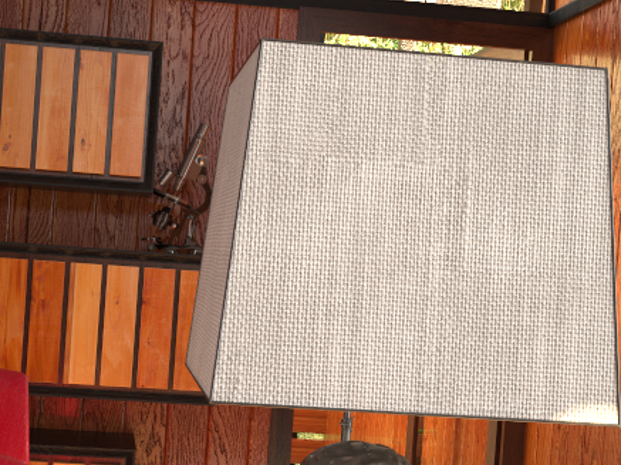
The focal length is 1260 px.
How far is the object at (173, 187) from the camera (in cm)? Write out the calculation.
Opposite edges: (200, 123), (178, 253)
Physical span ≈ 35.3 cm
Span in the image = √((200 - 178)² + (253 - 123)²) = 132 px
Distance from the camera = focal length · physical span / span in the image = 1260 · 35.3 / 132 = 337.0 cm
